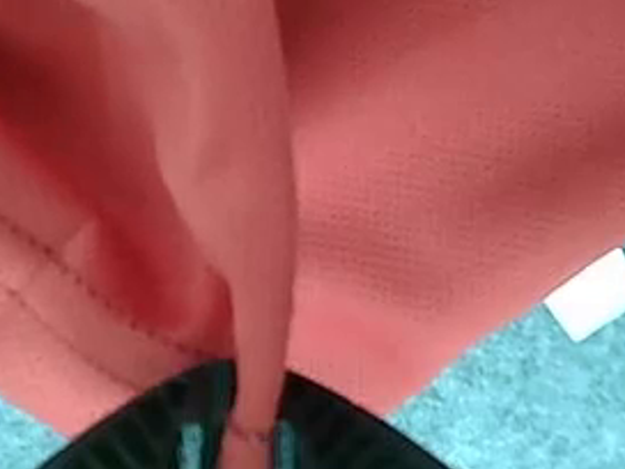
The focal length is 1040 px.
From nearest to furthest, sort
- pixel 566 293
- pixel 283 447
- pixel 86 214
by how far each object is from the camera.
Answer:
1. pixel 283 447
2. pixel 86 214
3. pixel 566 293

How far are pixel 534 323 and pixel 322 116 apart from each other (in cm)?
5.3

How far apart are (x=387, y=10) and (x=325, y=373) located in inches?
2.26

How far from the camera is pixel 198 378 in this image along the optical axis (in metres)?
0.13

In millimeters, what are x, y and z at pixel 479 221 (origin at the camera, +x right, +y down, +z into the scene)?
(24, -2, 150)

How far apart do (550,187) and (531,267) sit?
0.01 metres

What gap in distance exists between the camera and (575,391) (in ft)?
0.58

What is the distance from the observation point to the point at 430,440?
0.18 meters

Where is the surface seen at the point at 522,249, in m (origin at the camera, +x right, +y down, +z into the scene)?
(0.031, 0.002, 0.151)

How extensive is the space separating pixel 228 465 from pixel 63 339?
0.04 metres

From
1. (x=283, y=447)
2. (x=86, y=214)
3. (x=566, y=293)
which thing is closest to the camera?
(x=283, y=447)

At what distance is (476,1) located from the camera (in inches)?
5.68

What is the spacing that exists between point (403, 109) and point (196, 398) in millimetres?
53

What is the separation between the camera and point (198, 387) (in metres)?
0.12

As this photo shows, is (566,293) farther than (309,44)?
Yes

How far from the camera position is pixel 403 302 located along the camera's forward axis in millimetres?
154

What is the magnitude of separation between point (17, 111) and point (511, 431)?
0.10 meters

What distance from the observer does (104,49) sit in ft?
0.47

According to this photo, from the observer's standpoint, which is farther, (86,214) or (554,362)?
(554,362)

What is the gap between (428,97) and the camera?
0.15 m

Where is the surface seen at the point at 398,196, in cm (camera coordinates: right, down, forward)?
(1.3, -0.6, 15.0)

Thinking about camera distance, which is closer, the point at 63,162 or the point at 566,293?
the point at 63,162

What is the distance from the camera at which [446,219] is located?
0.15 meters
